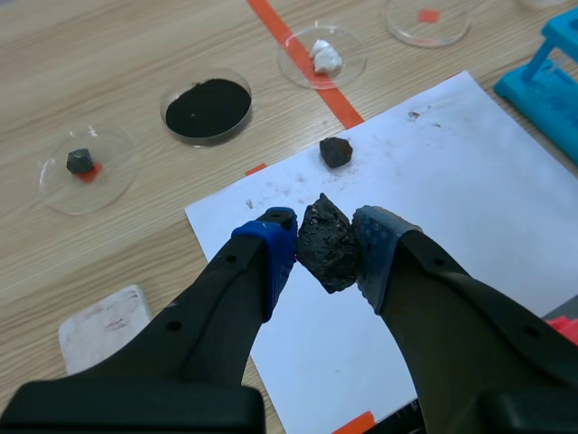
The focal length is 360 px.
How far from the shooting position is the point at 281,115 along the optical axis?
0.34 m

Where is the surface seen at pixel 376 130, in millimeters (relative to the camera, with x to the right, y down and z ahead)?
(77, -85, 326)

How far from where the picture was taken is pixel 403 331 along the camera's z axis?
0.11 m

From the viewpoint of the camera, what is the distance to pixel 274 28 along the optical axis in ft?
1.29

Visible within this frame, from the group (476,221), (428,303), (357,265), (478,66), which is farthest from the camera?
(478,66)

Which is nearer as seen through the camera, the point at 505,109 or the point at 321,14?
the point at 505,109

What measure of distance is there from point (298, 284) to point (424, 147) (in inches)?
6.55

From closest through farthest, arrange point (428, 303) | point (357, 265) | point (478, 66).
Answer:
point (428, 303), point (357, 265), point (478, 66)

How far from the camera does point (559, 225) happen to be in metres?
0.28

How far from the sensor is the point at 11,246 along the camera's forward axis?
0.967 ft

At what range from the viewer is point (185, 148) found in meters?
0.33

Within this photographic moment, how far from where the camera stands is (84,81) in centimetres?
37.2

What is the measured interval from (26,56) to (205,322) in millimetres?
469

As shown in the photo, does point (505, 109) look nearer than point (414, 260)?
No

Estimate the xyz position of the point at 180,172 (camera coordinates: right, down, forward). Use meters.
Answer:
(-0.100, -0.046, 0.318)

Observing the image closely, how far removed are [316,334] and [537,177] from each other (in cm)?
22.7

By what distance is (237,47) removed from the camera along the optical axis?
382 millimetres

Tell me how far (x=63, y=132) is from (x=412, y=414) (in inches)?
15.25

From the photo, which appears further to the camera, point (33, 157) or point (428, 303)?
point (33, 157)

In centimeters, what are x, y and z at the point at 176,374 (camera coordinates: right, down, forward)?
(-2.1, 2.8, 6.5)

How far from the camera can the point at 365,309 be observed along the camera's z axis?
259mm

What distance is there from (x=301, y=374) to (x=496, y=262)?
168mm

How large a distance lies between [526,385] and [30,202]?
0.37m
